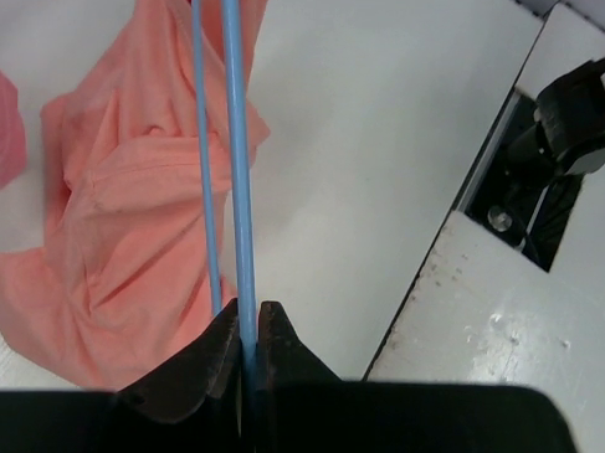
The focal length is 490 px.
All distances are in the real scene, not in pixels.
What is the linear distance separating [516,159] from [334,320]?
280mm

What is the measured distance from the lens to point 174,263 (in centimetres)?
36.3

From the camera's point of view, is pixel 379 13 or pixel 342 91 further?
pixel 379 13

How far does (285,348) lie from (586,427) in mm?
515

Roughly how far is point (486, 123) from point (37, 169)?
1.615 ft

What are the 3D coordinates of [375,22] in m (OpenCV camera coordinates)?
(0.087, -0.245, 0.604)

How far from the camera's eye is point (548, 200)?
22.89 inches

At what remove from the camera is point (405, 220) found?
20.31 inches

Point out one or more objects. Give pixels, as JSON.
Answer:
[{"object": "hanger", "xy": [235, 135]}]

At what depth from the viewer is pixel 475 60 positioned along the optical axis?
0.629 metres

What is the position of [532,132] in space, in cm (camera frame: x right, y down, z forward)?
(23.8, -9.8, 52.4)

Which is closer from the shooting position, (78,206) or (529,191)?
(78,206)

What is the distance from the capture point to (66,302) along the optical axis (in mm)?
361

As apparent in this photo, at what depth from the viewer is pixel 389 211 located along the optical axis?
514 millimetres

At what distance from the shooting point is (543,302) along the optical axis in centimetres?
52.8

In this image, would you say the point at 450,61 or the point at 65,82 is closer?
the point at 65,82

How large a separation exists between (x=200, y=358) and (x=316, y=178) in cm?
41.8

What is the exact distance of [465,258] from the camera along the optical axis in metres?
0.519
